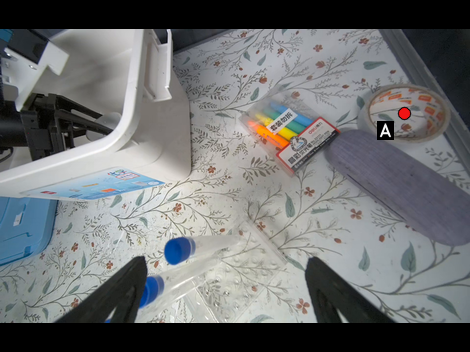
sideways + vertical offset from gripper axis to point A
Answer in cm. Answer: right by 26.8cm / up by 5.0cm
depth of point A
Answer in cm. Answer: 24.4cm
